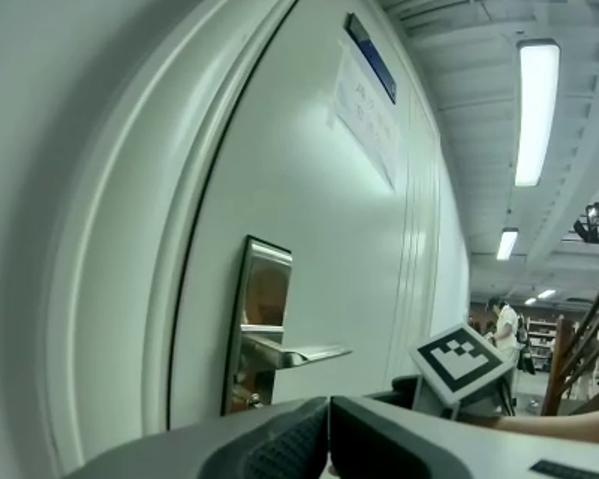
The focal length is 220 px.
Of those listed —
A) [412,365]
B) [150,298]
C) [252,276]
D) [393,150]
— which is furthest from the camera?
[412,365]

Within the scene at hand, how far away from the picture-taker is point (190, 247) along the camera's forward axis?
0.217 meters

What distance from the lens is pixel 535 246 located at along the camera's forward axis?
2547 mm

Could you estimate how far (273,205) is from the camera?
0.974 feet

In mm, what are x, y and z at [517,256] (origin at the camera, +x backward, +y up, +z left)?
(-2911, -107, -3745)

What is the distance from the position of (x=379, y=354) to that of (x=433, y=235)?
2.173 feet

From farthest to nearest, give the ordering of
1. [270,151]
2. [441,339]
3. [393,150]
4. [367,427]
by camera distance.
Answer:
[393,150] → [270,151] → [441,339] → [367,427]

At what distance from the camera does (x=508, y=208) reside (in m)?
2.121

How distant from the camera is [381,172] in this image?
0.543 m

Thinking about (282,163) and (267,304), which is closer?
(267,304)

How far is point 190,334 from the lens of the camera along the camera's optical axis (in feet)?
0.667

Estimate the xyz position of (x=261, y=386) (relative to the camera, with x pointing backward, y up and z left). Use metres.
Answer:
(-0.236, -0.176, 0.051)

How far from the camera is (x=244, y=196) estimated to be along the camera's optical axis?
26.7cm

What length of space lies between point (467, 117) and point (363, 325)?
183.5 centimetres

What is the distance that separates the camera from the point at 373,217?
0.502 meters

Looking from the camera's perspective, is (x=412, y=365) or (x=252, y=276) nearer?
(x=252, y=276)

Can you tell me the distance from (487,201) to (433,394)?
3008 millimetres

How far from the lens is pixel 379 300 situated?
50.9 cm

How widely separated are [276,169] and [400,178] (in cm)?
48.7

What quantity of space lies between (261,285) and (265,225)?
0.246 feet

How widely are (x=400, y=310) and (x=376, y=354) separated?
0.182m

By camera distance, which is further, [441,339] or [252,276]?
[252,276]

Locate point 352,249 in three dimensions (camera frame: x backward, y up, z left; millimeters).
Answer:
(-427, -17, -102)
